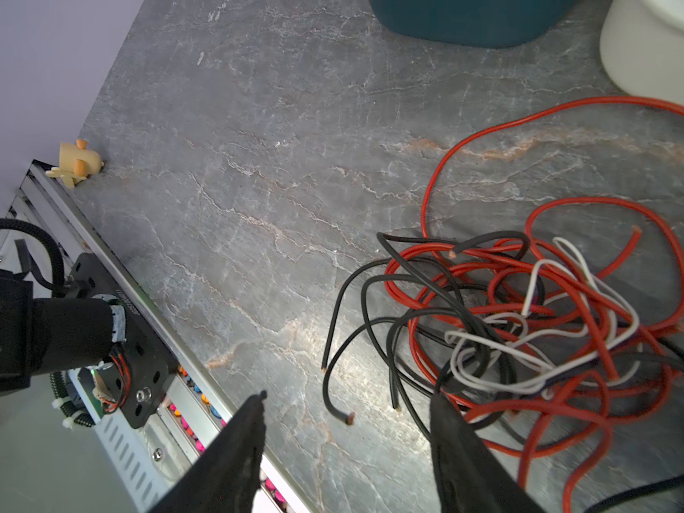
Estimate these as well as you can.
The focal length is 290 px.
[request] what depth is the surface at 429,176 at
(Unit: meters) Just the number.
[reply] 0.203
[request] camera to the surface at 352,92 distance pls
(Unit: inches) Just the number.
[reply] 9.3
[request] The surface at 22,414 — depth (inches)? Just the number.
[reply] 14.1
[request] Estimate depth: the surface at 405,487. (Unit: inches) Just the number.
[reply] 7.3
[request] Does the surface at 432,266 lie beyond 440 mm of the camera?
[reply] No.
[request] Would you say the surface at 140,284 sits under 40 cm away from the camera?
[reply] Yes.
